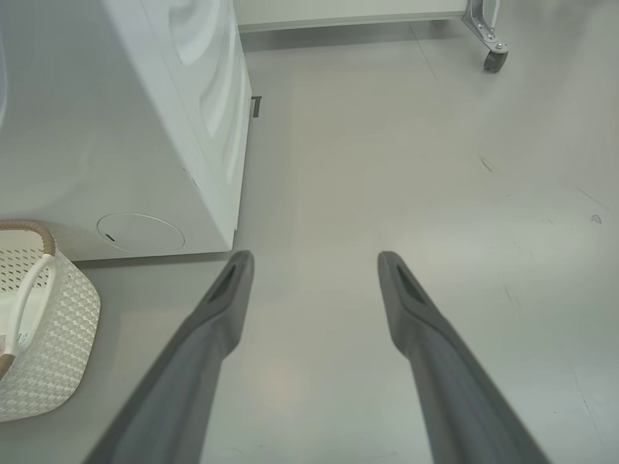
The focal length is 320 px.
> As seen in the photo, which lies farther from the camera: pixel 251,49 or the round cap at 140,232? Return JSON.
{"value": "pixel 251,49"}
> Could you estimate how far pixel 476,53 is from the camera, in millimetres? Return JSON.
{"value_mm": 831}
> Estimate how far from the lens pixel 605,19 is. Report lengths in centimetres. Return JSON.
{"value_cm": 94.1}
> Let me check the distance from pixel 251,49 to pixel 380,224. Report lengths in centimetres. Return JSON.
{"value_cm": 68.6}
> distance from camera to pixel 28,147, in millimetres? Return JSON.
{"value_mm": 284}
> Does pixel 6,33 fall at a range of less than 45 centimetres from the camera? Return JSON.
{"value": true}
